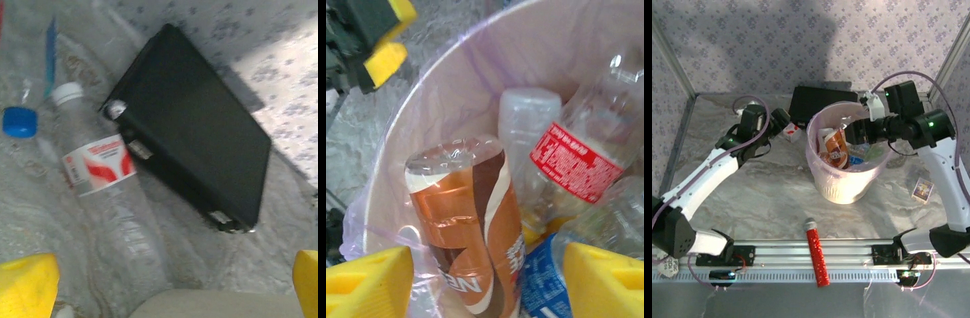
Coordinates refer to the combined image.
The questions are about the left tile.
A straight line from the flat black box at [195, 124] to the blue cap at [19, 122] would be 8.7 in long.
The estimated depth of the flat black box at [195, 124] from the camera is 15.2 in.
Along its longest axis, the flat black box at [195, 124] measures 11.8 in.
